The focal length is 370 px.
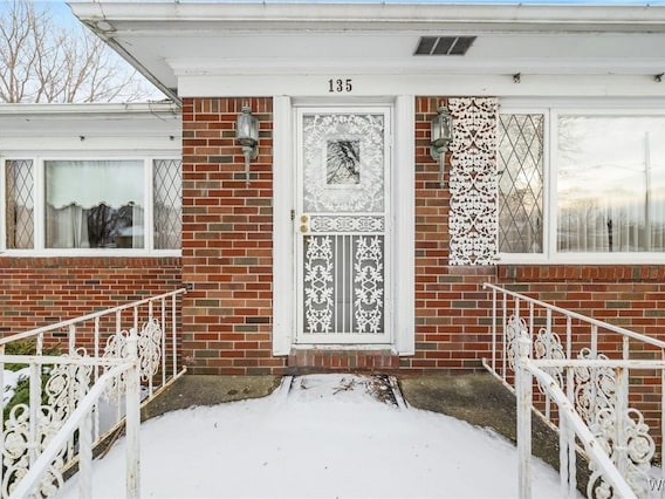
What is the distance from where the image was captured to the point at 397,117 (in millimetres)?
2986

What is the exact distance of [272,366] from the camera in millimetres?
2989

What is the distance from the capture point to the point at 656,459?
2.79 metres

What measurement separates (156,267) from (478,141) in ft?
11.6

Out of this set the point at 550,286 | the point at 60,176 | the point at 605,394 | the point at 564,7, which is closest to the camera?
the point at 605,394

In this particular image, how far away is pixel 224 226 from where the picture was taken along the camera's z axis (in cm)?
303

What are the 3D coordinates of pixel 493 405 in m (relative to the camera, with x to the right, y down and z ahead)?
(1.07, 1.04, 2.45)

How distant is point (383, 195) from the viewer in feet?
10.1

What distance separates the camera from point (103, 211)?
4.43m

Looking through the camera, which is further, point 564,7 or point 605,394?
point 564,7

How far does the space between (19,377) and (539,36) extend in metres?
4.41

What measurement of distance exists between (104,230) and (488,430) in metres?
4.43

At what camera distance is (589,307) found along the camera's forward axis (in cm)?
297

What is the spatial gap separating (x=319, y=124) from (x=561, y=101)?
2017 mm

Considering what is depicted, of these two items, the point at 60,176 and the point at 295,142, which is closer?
the point at 295,142

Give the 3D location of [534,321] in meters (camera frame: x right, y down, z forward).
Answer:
(1.63, 0.58, 2.95)

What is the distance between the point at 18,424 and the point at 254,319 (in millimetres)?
1558

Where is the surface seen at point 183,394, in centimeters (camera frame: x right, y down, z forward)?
(-105, 102, 267)

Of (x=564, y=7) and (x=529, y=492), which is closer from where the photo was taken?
(x=529, y=492)

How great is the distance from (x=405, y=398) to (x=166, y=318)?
2933 millimetres

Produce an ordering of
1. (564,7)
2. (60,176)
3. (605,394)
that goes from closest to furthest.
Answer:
(605,394) < (564,7) < (60,176)

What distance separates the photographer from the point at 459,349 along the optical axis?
2949 mm

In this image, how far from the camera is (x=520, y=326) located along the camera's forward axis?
2769 mm
